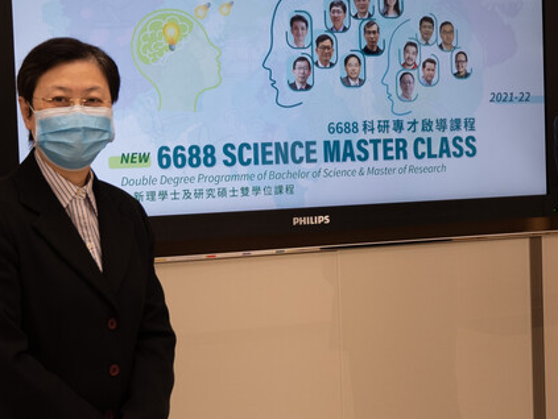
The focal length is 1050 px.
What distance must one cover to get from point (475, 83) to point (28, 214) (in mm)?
1498

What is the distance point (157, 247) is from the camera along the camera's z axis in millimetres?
2646

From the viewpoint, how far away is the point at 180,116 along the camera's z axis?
2651 millimetres

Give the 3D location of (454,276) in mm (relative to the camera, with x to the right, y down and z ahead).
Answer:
(499, 189, 2980)

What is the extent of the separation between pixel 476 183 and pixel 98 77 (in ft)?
4.38

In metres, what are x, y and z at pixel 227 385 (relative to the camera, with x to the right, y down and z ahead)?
(-0.13, 0.46, 2.74)

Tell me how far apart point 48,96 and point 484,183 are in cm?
144

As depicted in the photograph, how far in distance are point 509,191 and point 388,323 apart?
0.53m

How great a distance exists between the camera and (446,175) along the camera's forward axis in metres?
2.94

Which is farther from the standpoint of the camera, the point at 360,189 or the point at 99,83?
the point at 360,189

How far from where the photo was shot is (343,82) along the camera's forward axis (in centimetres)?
282

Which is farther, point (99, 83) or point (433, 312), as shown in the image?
point (433, 312)

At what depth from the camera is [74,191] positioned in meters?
2.00

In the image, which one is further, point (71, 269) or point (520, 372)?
point (520, 372)

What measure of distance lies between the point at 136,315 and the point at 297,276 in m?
0.87

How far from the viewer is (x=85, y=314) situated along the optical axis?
6.28 ft

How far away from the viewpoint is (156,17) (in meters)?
2.62

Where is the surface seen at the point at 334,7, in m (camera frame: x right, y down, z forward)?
(0.15, -0.54, 2.80)

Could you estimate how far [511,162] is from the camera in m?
3.01

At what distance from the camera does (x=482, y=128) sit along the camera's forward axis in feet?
9.77

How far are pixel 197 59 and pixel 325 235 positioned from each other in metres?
0.58
